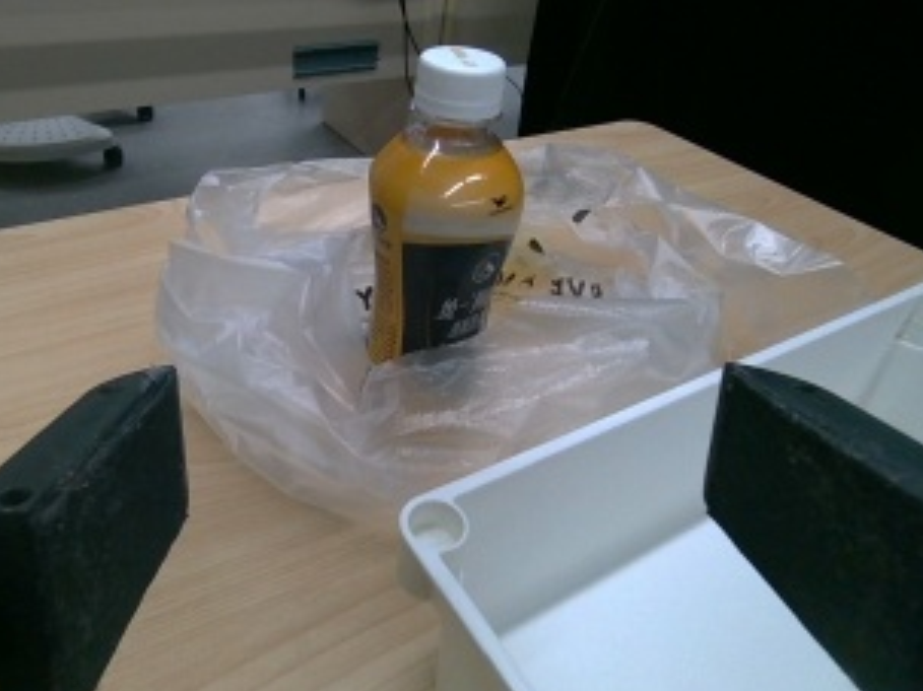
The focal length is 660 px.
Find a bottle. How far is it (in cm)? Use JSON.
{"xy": [446, 193], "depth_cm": 22.6}
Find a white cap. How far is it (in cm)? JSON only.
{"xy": [461, 71], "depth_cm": 21.1}
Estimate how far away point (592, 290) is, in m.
0.397
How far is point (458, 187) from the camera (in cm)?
22.6
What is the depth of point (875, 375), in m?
0.313
